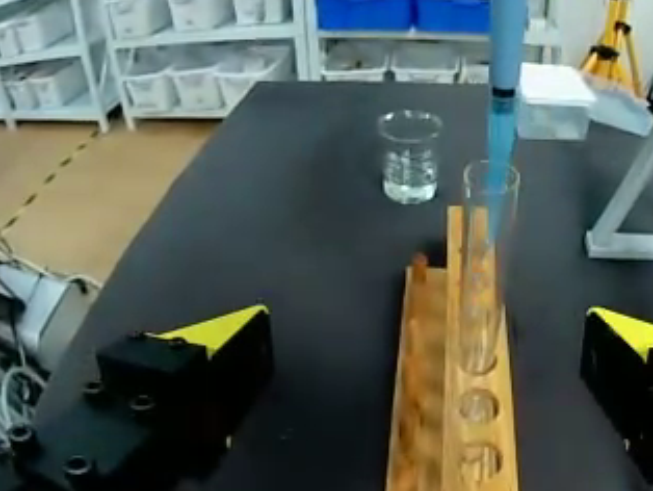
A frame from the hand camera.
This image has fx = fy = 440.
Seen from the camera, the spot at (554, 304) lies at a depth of 0.3 metres.
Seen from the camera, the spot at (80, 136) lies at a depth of 2.4 metres.
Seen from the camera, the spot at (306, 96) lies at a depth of 0.7 metres.
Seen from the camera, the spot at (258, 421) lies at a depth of 0.3 metres.
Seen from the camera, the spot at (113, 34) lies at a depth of 2.0 metres.
